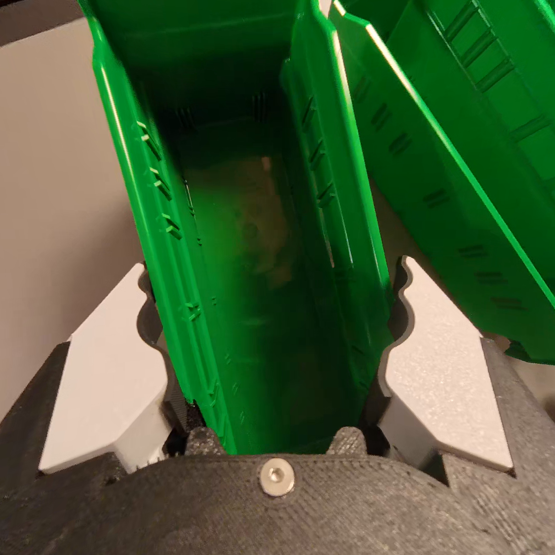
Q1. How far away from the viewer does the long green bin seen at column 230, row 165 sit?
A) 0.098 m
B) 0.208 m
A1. B

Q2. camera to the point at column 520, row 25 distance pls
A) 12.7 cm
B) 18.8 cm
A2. B

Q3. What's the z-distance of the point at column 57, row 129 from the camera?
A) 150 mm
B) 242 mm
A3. B

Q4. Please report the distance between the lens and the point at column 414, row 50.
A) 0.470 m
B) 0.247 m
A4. B

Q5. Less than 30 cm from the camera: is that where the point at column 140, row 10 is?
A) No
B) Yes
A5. B

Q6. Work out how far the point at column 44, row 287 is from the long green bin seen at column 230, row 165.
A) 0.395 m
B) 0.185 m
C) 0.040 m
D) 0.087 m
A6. B

